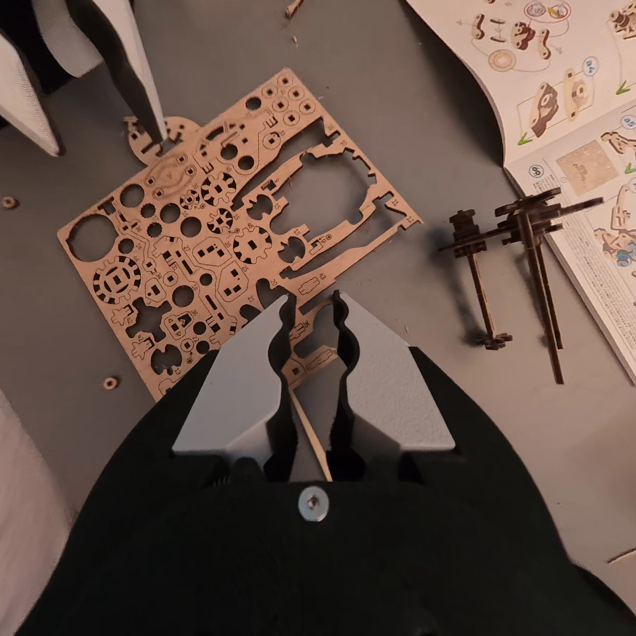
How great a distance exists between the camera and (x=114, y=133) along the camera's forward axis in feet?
0.579

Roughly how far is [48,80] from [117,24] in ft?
0.379

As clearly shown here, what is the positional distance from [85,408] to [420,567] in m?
0.203

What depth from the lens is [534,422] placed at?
0.518 feet

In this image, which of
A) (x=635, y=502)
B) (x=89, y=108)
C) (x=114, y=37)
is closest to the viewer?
(x=114, y=37)

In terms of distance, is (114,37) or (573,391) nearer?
(114,37)

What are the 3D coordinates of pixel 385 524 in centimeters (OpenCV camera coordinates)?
(1.2, 3.7, 4.7)

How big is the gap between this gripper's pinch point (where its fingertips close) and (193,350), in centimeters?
8.1

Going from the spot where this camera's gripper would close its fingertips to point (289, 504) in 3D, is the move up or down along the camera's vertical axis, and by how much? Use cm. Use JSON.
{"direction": "down", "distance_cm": 4.8}

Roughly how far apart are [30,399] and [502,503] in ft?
0.802

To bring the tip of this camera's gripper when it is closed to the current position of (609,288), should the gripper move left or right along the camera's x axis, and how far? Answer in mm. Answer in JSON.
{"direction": "right", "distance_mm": 176}

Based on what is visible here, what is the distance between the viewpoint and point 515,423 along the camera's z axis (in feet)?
0.519

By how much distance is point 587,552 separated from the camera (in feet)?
0.498

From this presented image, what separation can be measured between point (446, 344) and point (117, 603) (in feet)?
0.544

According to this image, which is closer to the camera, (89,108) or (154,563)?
(154,563)

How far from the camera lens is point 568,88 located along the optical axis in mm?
155

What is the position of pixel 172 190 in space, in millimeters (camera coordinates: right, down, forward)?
(-92, -81, 169)

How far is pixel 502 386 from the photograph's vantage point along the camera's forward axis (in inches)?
6.30

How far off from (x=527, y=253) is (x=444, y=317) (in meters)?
0.060

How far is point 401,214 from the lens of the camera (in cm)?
16.8

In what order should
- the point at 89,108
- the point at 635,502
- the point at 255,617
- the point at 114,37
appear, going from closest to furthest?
the point at 255,617
the point at 114,37
the point at 635,502
the point at 89,108

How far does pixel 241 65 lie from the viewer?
177mm

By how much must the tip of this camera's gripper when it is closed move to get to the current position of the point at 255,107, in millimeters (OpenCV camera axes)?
(-39, -124, 21)

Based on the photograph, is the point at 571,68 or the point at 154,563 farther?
the point at 571,68

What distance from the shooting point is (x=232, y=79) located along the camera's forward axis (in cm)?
17.7

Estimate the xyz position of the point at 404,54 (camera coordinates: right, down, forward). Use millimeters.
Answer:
(57, -173, 175)

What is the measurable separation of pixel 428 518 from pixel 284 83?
0.224 metres
